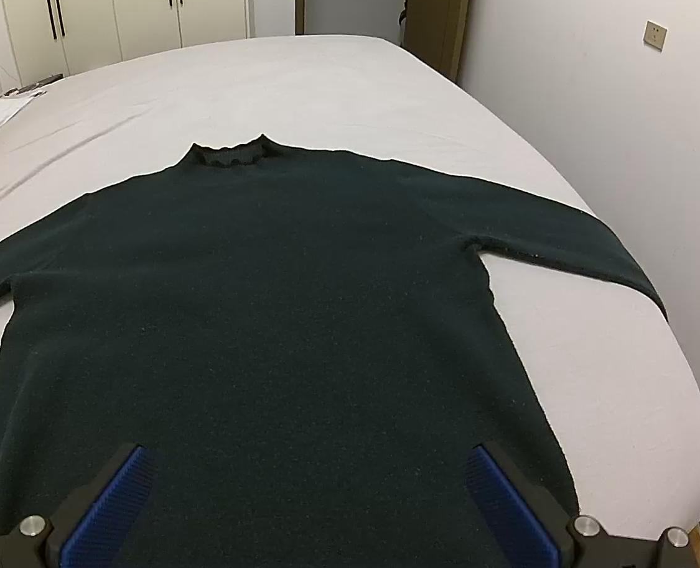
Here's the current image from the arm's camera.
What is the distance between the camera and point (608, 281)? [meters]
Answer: 0.381m.
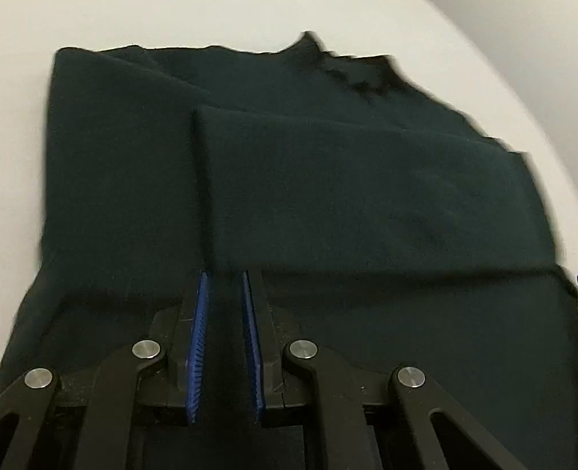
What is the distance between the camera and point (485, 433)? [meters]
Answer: 0.060m.
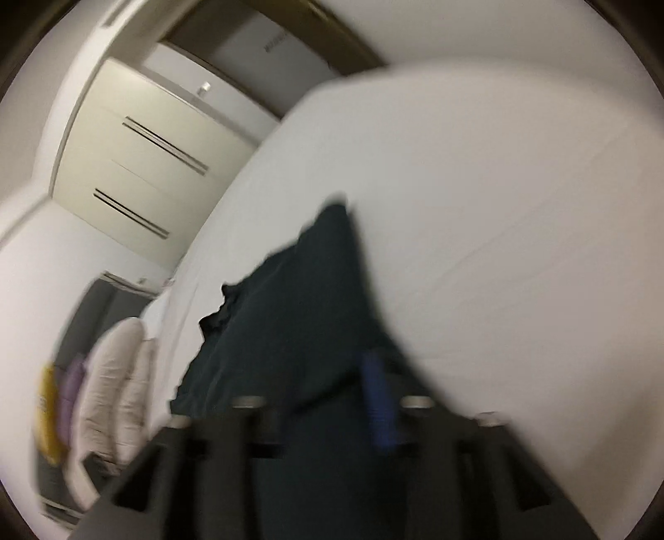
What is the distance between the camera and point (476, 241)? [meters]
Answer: 0.139m.
